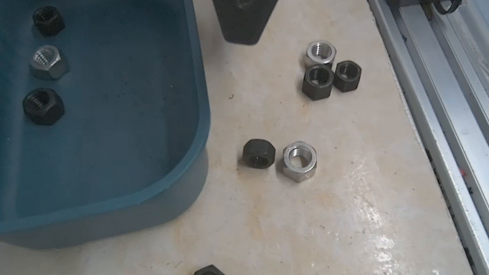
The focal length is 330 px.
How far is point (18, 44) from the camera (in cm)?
27.5
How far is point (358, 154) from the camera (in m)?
0.244
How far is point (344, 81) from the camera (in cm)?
25.8
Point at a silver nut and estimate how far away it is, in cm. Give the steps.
Location: (299, 160)
Edges: (297, 181), (300, 141)
Size in the image = √((300 − 297)² + (181 − 141)²) = 40 px
Real size ≈ 2.8 cm
Depth = focal length × real size / size in the image = 330 × 2.8 / 40 = 23.1 cm
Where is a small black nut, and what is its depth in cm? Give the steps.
Location: (318, 74)
Edges: (313, 99), (322, 64)
Size in the image = √((322 − 313)² + (99 − 64)²) = 36 px
Real size ≈ 2.8 cm
Depth = focal length × real size / size in the image = 330 × 2.8 / 36 = 25.7 cm
